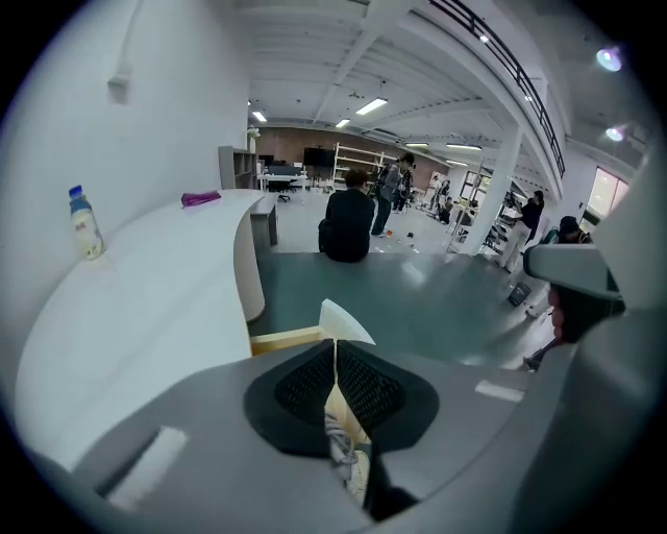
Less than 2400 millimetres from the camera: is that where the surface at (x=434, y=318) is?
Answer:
Yes
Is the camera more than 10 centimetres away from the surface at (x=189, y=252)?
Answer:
Yes
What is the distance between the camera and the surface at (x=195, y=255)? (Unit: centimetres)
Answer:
It's 25.0 centimetres away.
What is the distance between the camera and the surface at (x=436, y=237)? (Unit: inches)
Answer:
That's 134.1 inches.
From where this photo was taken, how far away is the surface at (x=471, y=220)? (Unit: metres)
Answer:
Around 3.131 metres.
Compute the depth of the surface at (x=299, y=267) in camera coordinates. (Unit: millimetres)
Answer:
Maybe 1493 millimetres.
